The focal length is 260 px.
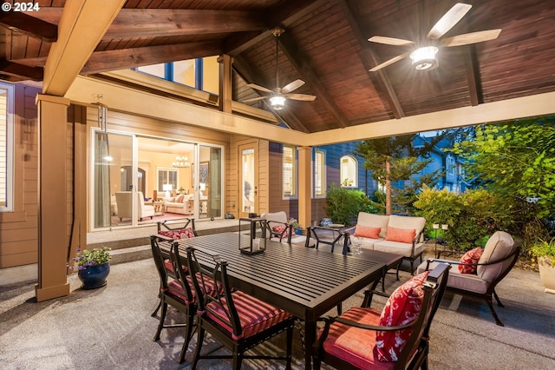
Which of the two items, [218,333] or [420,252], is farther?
[420,252]

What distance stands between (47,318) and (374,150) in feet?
26.5

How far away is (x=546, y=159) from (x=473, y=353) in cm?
378

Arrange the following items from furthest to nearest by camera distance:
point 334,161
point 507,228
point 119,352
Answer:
1. point 334,161
2. point 507,228
3. point 119,352

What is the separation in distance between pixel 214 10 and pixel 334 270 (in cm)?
404

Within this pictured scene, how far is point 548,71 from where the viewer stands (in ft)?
12.6

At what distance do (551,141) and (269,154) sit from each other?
230 inches

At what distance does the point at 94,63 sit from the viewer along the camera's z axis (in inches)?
145

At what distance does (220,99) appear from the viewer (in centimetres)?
522

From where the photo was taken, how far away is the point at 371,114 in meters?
5.78

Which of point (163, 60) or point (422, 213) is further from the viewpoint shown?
point (422, 213)

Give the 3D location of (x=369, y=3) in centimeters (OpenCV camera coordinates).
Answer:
(139, -273, 395)

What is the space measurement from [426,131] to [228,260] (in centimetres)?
475

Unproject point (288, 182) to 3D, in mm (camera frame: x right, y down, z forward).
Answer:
(348, -70, 8445)

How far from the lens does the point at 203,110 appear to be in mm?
4805

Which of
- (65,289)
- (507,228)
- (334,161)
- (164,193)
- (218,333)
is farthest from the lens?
(164,193)

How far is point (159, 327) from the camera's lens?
2441 millimetres

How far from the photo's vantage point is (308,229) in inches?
140

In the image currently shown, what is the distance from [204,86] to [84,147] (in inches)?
139

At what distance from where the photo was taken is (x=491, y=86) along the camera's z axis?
436 centimetres

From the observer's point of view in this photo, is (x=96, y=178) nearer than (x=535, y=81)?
No

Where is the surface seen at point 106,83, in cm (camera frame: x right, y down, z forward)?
(-244, -144, 375)

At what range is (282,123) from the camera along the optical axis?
27.6 ft
